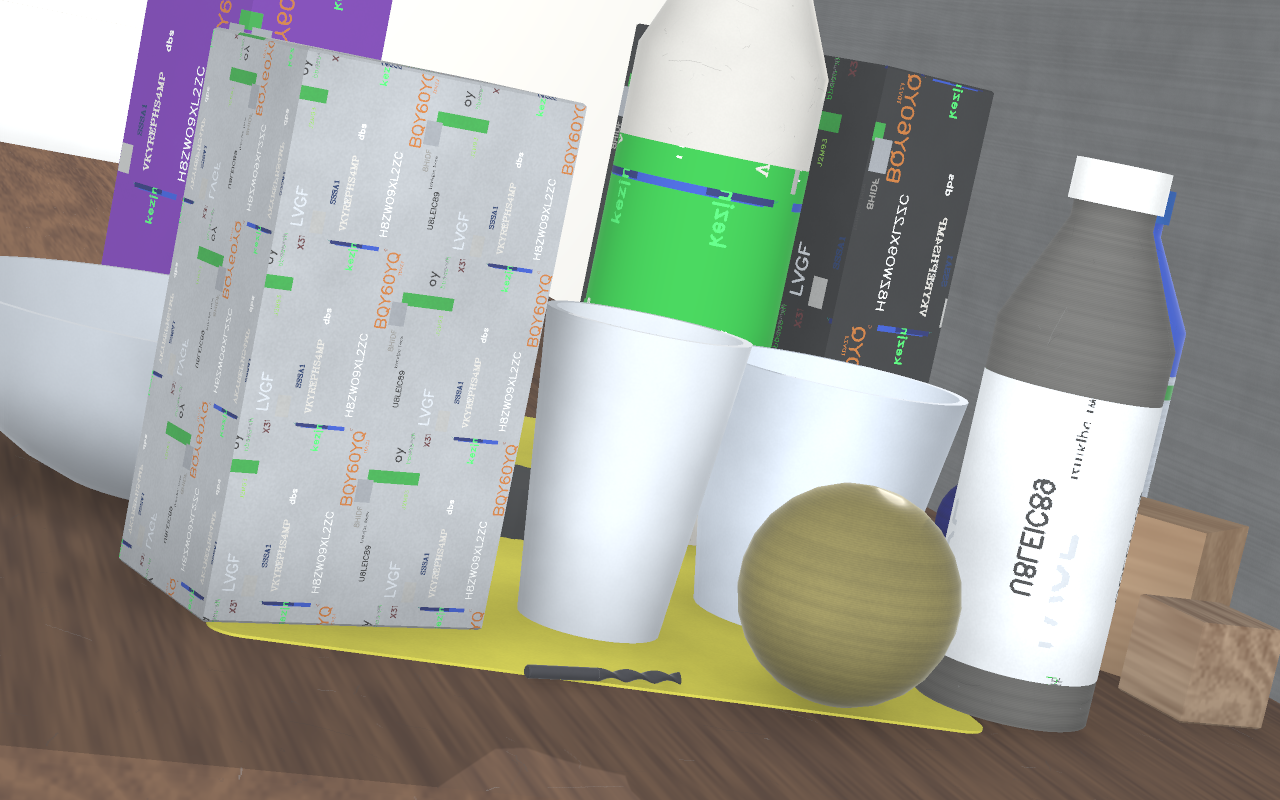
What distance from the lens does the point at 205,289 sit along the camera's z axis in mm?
632

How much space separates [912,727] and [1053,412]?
0.342ft

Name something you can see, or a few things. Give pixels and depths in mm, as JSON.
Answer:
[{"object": "cup", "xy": [620, 464], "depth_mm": 675}]

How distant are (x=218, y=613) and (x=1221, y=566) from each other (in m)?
0.38

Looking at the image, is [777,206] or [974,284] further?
[974,284]

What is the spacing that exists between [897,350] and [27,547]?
40.0 centimetres

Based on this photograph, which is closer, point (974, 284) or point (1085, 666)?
point (1085, 666)

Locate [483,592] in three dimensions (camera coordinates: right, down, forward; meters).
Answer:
(-0.047, 0.057, 0.667)

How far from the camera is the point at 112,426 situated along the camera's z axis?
2.295ft

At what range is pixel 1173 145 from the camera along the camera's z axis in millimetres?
1507

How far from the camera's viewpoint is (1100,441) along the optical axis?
26.66 inches

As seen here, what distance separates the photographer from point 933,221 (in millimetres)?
926

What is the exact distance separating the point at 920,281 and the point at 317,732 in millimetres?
452

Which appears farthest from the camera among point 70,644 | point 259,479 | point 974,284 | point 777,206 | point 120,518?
point 974,284

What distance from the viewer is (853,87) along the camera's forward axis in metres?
0.90

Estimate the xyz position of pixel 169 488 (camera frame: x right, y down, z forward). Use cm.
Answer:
(-13.5, 2.5, 64.0)

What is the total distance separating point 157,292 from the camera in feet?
2.81

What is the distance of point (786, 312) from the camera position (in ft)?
3.03
